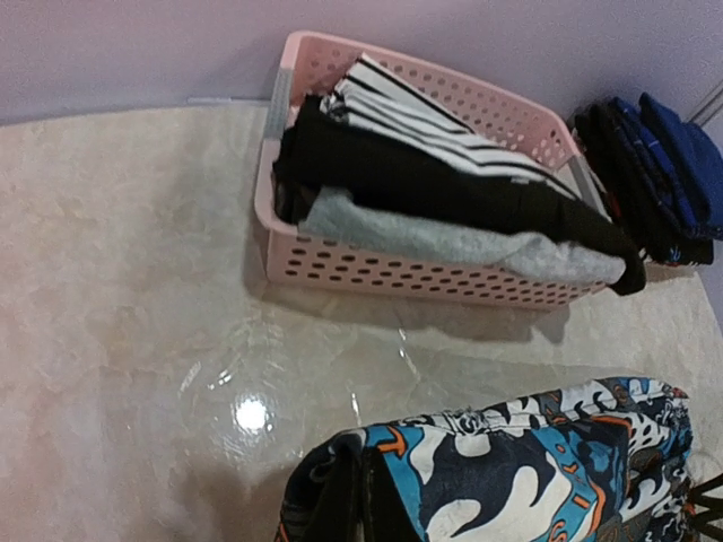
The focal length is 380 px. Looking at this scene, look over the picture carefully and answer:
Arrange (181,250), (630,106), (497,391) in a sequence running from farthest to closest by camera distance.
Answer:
(630,106) > (497,391) > (181,250)

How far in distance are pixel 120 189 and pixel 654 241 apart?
0.552 meters

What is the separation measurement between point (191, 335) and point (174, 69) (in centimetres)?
24.7

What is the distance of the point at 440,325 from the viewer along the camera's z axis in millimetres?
291

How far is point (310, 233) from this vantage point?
0.619ft

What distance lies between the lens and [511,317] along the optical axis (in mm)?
316

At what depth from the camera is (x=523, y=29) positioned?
1.098 feet

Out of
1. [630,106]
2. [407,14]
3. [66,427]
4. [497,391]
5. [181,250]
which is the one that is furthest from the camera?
[630,106]

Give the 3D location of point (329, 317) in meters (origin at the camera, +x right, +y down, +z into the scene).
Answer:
(-0.021, 0.037, 0.267)

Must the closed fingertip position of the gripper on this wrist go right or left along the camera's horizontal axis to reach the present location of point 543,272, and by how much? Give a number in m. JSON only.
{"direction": "right", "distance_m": 0.109}

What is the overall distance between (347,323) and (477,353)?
108mm

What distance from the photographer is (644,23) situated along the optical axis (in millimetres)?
323

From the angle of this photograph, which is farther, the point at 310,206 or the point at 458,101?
the point at 458,101

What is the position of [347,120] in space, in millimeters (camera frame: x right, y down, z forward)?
(-6, -76, 193)

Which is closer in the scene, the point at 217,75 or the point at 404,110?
the point at 404,110

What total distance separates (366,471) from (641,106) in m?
0.561

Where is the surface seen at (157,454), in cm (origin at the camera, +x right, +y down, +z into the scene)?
(-12.1, 11.3, 19.0)

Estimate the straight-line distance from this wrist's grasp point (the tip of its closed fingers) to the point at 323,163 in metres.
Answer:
0.127

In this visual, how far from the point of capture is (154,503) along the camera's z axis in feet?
0.574

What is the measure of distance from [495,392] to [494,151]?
180mm

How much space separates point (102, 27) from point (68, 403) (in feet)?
0.974

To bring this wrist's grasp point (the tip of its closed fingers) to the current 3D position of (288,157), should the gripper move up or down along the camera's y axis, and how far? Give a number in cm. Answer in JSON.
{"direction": "up", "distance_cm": 10.3}

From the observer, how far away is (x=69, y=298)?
212mm

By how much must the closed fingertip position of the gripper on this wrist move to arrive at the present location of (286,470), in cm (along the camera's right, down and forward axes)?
(-4.5, 7.3, 11.8)

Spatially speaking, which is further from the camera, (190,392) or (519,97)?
(519,97)

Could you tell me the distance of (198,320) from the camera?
0.779 feet

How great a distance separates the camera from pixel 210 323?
9.42 inches
